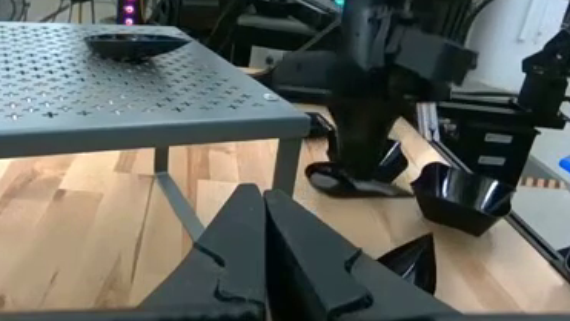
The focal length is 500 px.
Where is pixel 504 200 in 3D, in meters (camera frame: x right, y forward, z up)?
(0.209, 0.511, -0.037)

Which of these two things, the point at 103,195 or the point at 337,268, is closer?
the point at 337,268

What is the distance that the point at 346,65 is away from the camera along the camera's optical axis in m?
0.42

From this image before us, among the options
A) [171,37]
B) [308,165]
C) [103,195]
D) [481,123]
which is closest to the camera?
[171,37]

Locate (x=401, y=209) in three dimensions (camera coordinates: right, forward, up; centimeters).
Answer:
(11.7, 53.2, -4.9)

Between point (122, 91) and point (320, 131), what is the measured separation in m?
0.41

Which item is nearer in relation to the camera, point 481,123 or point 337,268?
point 337,268

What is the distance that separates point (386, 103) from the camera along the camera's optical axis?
1.515 ft

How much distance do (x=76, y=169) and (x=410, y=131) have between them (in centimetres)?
46.3

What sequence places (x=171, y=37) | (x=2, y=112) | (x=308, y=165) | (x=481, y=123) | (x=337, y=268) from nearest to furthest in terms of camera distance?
(x=337, y=268)
(x=2, y=112)
(x=171, y=37)
(x=308, y=165)
(x=481, y=123)

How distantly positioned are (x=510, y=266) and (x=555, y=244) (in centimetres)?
9.7

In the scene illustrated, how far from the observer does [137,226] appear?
1.379ft

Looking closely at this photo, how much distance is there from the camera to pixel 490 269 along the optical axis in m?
0.46

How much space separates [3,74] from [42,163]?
0.24 meters

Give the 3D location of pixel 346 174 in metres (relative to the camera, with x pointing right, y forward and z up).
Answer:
(0.064, 0.548, -0.014)

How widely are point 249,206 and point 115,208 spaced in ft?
1.23

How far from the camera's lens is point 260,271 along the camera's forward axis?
0.234ft

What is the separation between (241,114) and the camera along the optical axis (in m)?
0.26

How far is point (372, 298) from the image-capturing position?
65 mm

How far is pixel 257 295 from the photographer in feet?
0.21

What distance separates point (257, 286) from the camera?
0.07 meters

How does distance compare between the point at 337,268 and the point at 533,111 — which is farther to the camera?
the point at 533,111

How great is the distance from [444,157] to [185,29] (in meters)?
0.39
